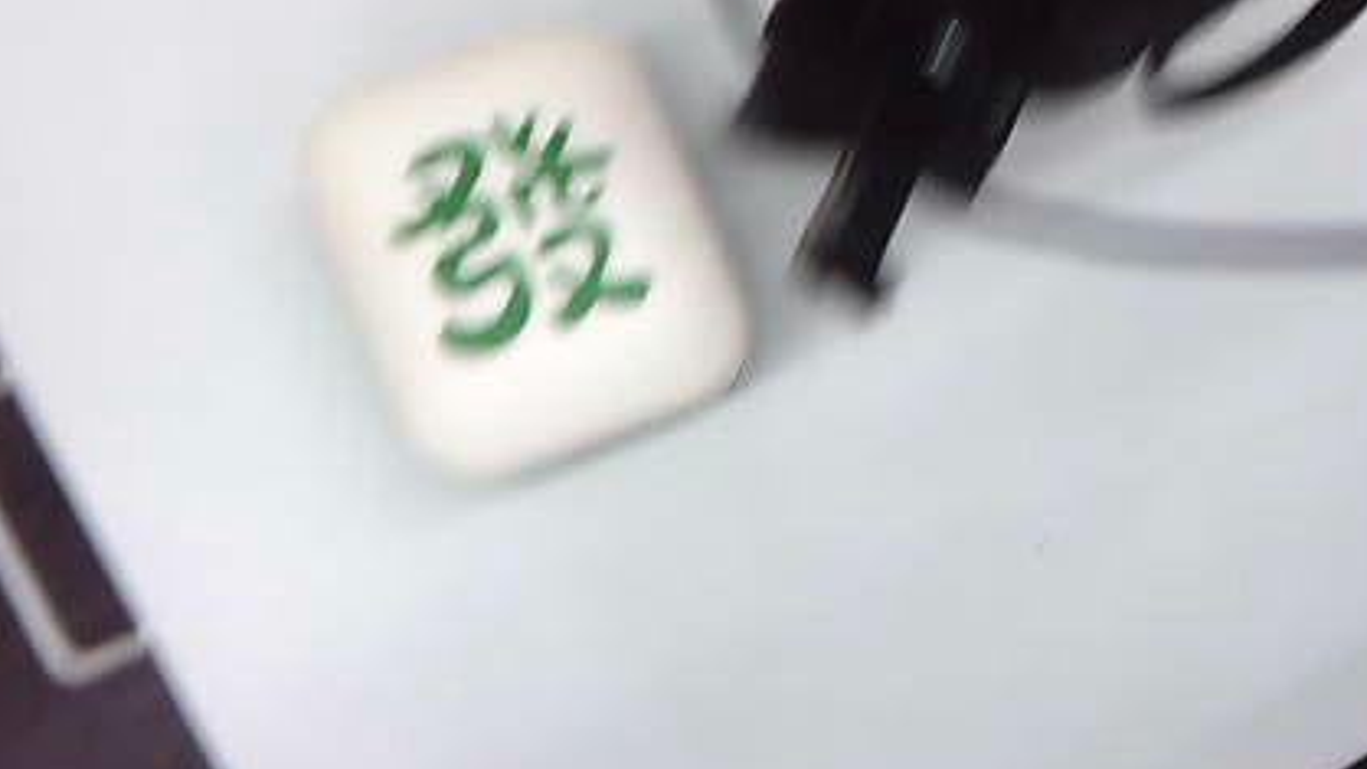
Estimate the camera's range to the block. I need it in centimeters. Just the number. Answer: 33.4
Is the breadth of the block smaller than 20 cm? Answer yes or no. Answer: Yes
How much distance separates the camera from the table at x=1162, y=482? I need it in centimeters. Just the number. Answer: 41.0
